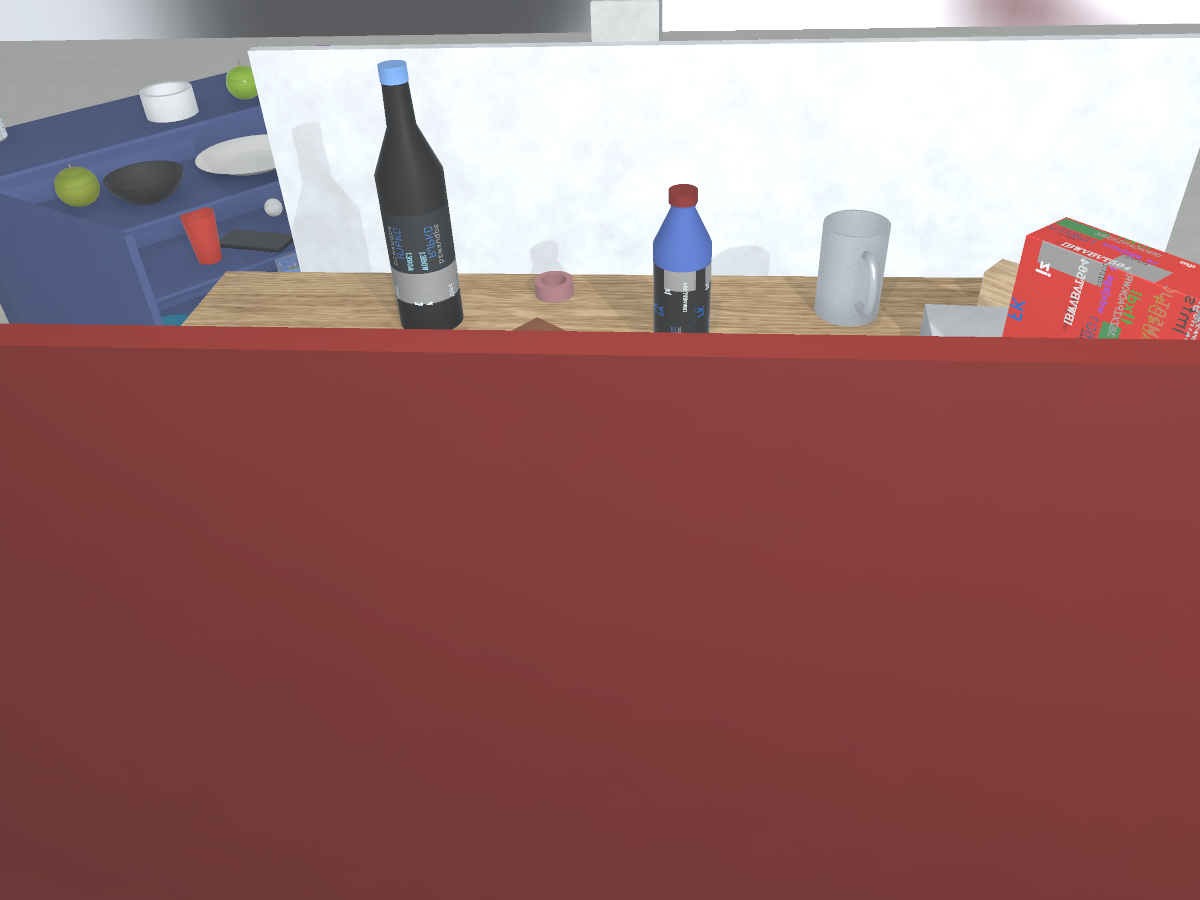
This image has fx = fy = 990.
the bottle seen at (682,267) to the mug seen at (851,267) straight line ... 21.3 centimetres
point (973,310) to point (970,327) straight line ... 3.9 centimetres
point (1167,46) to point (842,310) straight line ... 60.2 centimetres
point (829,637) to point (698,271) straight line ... 58.7 centimetres
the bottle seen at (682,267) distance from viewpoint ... 103.2 centimetres
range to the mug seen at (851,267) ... 111.4 centimetres
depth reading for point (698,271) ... 103.9 centimetres
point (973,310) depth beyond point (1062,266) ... 22.9 centimetres
